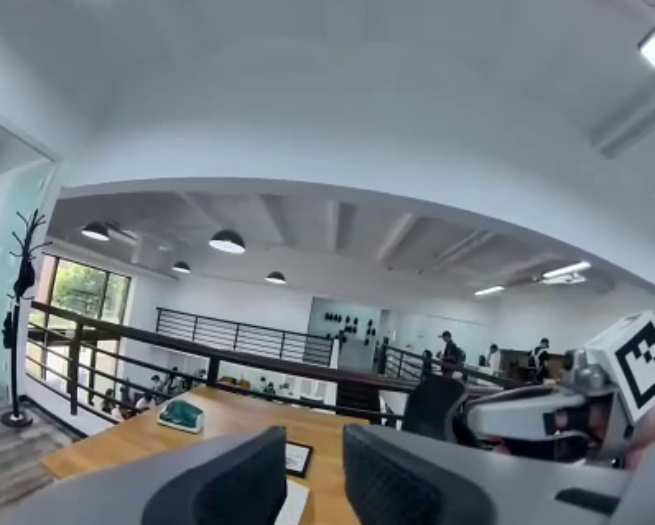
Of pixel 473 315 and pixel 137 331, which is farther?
pixel 473 315

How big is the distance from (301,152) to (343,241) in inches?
204.02

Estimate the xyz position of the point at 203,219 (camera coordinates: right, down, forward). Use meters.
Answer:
(-3.080, -1.150, 5.870)

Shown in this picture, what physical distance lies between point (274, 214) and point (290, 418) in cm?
512.0

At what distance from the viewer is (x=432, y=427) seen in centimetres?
66.9

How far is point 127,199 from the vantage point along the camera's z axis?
15.705 feet

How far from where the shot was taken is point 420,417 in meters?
0.76

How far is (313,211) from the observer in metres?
5.51

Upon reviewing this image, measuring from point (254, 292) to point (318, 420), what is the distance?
6.89 meters

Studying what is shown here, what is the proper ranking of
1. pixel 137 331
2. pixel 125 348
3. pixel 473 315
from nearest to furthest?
pixel 137 331 → pixel 125 348 → pixel 473 315

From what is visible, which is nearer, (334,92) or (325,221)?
(334,92)

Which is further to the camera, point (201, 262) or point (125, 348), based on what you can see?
point (201, 262)

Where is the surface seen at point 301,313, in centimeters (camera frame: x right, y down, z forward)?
(-79.2, 157.1, 752.9)

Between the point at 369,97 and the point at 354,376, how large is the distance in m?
2.05

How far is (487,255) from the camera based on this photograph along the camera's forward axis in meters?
5.51

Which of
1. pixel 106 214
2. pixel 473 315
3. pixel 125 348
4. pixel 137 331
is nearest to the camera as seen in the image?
pixel 137 331

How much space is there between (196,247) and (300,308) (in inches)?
157.52

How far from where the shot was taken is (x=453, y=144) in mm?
1756

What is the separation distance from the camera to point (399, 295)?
7600 millimetres

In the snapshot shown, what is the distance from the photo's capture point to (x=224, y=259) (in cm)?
767.2

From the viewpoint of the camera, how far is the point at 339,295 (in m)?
7.58

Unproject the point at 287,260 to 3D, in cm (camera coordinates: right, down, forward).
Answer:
(-125.8, -6.9, 773.6)

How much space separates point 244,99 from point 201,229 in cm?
538.5
